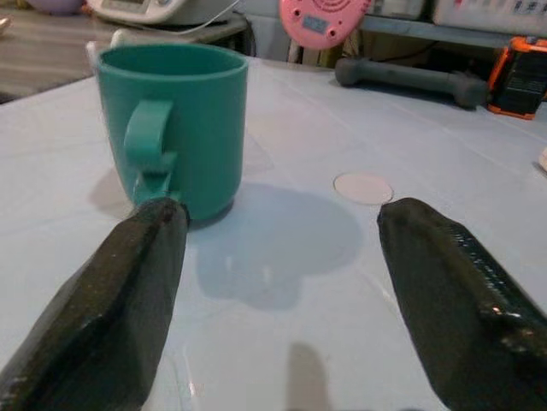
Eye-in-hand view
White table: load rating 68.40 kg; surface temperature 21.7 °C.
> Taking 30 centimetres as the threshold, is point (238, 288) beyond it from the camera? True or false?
False
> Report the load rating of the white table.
68.40 kg
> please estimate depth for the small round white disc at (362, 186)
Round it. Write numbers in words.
Twenty-eight centimetres
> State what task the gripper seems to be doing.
Possibly reaching for the green mug
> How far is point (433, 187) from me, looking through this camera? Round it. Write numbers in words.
Twenty-nine centimetres
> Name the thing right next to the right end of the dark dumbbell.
An orange and black device
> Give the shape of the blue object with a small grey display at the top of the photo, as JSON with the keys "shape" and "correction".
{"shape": "round", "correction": "The object with the small grey display is pink, not blue."}
